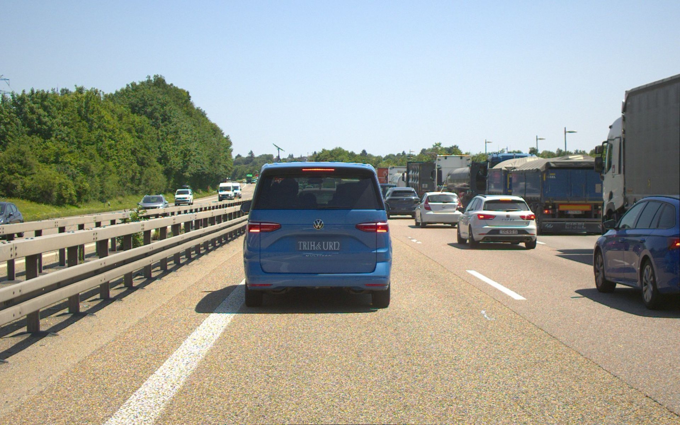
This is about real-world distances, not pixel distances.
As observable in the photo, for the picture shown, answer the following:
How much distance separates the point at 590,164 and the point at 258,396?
113 ft

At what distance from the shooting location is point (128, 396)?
9.16 m

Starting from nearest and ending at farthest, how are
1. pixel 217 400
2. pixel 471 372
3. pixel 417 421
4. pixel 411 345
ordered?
pixel 417 421 → pixel 217 400 → pixel 471 372 → pixel 411 345

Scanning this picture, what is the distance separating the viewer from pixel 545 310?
51.7 ft

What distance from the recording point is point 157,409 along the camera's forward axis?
28.2 ft

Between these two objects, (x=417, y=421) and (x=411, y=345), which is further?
(x=411, y=345)

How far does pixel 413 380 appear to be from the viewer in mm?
9943

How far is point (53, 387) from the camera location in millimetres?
9598

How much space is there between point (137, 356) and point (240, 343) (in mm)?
1350

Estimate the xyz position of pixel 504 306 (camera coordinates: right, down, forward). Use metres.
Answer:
(2.26, 1.32, 16.51)

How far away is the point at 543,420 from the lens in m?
8.25

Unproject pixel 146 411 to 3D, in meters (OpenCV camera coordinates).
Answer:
(-1.34, 1.42, 8.51)

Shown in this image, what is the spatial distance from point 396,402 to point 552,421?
1241 millimetres

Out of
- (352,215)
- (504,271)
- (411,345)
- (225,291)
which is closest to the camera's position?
(411,345)

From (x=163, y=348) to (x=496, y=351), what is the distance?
325cm

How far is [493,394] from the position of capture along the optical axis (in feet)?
30.5

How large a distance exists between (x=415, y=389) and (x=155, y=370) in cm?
240

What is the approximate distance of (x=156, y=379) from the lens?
992 centimetres

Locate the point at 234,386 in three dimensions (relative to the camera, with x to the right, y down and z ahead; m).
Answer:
(-0.82, 1.40, 9.59)

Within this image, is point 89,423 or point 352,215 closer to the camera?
point 89,423

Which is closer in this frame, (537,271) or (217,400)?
(217,400)

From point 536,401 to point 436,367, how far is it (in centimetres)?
190

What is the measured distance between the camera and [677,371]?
10453 millimetres
